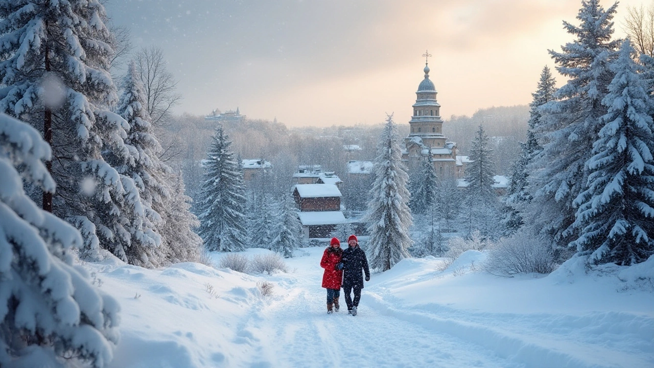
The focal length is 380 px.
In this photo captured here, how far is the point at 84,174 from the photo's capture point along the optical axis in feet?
35.1

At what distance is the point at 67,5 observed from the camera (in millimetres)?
9273

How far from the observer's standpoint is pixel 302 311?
8977 mm

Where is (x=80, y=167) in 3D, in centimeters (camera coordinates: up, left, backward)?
(47, 691, -1056)

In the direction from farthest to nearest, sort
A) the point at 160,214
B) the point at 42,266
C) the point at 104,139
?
the point at 160,214
the point at 104,139
the point at 42,266

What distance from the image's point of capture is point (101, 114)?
10.3 meters

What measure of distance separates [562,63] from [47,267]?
667 inches

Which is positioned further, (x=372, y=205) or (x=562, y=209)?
(x=372, y=205)

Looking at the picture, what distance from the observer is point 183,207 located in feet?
69.5

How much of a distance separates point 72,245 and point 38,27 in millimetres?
8443

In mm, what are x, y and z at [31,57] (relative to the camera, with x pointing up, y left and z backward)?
(3066, 7167, -9117)

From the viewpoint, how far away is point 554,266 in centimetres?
1074

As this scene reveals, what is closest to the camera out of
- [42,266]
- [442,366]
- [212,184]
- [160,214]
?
[42,266]

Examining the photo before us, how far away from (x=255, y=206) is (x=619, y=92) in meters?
48.4

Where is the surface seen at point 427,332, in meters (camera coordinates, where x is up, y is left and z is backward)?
(-2.51, -1.70, -6.36)

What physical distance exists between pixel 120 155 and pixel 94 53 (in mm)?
3188

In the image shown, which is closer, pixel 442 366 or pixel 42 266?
pixel 42 266

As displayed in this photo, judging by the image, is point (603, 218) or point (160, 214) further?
point (160, 214)

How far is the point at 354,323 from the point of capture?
7.34 metres

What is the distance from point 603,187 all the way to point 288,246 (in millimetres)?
35094

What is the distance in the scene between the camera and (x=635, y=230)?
9414mm

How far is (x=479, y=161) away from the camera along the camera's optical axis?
172 feet

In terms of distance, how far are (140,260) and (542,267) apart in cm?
1280
